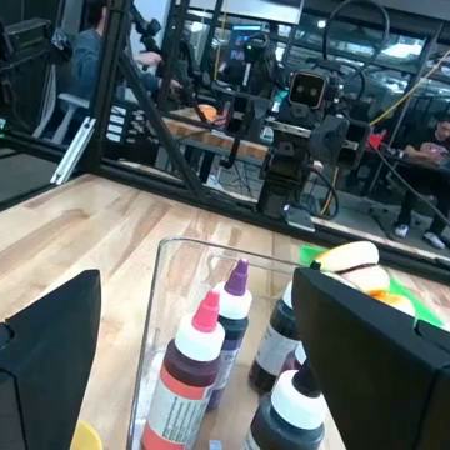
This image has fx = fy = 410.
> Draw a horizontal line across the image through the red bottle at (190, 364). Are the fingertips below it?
No.
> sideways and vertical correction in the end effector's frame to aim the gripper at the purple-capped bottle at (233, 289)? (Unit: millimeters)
34 mm right, then 88 mm down.
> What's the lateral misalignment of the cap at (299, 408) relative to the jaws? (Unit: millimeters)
56 mm right.
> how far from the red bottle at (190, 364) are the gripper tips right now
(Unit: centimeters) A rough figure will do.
Approximately 13 cm.
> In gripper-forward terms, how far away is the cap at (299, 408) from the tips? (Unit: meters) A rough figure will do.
Approximately 0.06 m.
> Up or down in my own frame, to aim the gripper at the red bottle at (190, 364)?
Down.
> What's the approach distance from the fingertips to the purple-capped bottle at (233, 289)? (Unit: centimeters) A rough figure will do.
Approximately 15 cm.
